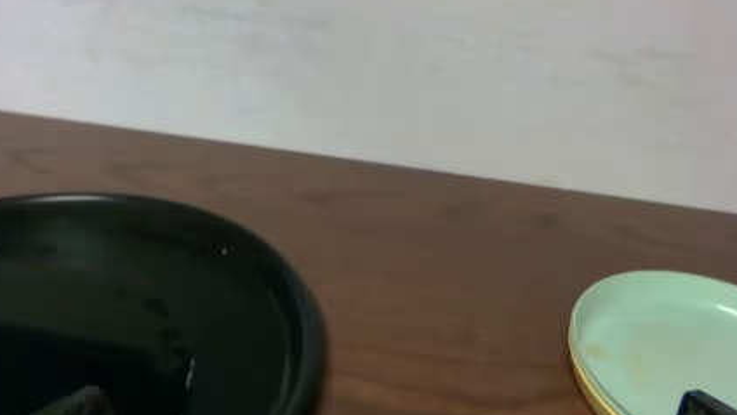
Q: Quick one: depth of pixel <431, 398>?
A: From the viewpoint of this photo, pixel <431, 398> is 12.8 in away.
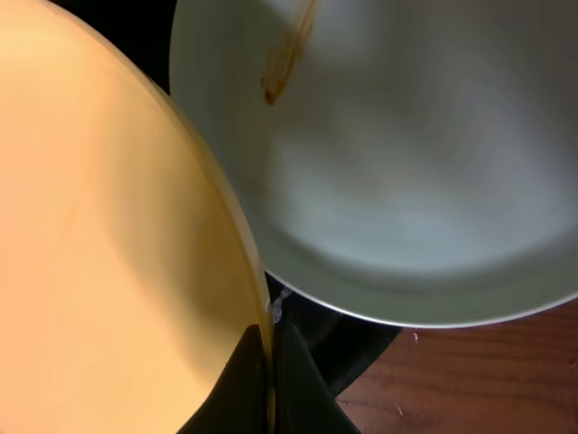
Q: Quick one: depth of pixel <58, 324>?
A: From the viewpoint of this photo, pixel <58, 324> is 5.1 in away.
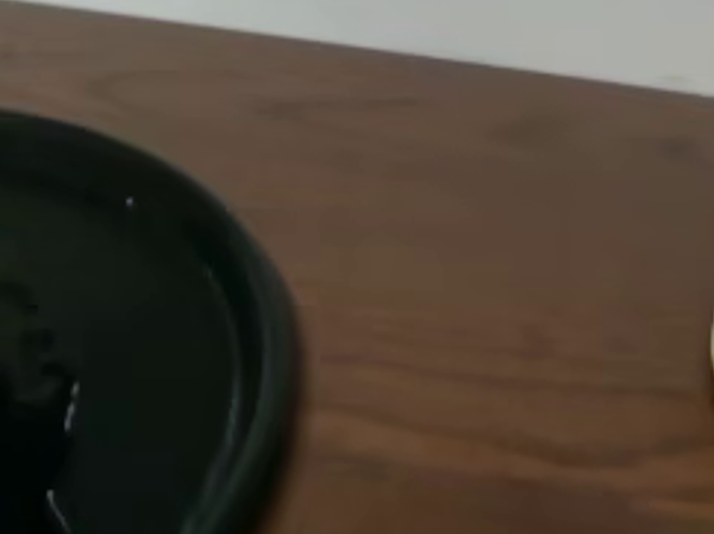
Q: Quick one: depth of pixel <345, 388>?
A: From the viewpoint of this photo, pixel <345, 388> is 14.1 in away.
